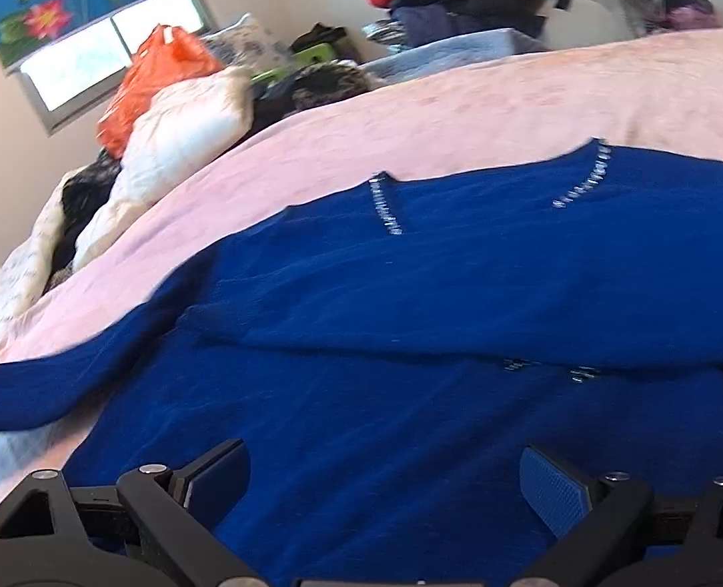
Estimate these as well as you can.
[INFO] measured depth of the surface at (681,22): 1.402 meters
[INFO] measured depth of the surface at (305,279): 0.329 meters
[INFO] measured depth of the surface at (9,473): 0.326 meters
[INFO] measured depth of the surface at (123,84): 1.211 meters
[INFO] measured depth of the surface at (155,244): 0.614 meters
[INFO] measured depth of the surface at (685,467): 0.128 meters
